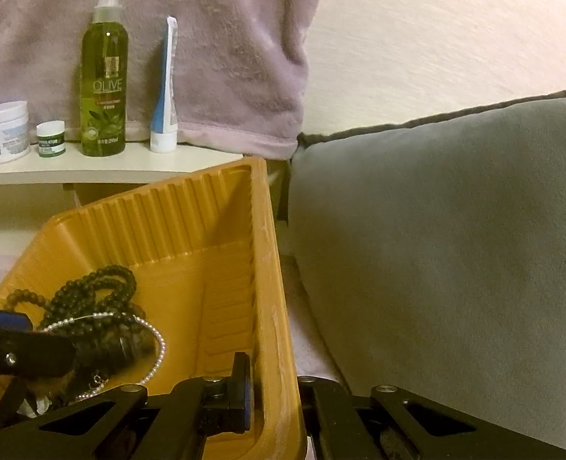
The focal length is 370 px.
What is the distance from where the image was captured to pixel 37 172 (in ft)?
0.96

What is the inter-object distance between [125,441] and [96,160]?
1.053ft

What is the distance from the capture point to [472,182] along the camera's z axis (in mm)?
199

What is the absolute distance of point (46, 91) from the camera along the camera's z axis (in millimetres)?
322

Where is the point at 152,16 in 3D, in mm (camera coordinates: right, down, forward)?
(-126, -219, 312)

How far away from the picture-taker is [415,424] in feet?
0.22

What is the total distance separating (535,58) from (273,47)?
419 millimetres

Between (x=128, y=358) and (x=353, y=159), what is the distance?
0.742 feet

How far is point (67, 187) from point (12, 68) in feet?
0.54

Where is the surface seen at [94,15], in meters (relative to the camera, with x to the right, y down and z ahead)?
(-0.173, -0.212, 0.277)

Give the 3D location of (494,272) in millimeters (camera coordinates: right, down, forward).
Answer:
(115, 20, 176)

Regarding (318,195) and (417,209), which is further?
(318,195)

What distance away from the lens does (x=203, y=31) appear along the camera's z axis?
1.082 ft

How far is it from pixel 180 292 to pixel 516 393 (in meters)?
0.23

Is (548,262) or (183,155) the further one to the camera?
(183,155)

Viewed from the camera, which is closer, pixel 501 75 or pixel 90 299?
pixel 90 299

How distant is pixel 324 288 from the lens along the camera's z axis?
29.7 centimetres

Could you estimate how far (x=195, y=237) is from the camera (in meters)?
0.30

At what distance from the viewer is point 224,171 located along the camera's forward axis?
279mm

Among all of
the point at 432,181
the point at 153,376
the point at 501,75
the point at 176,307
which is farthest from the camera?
the point at 501,75

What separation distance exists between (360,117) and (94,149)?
31.8 centimetres

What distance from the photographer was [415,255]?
219 mm

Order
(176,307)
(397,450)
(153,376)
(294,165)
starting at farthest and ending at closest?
(294,165), (176,307), (153,376), (397,450)
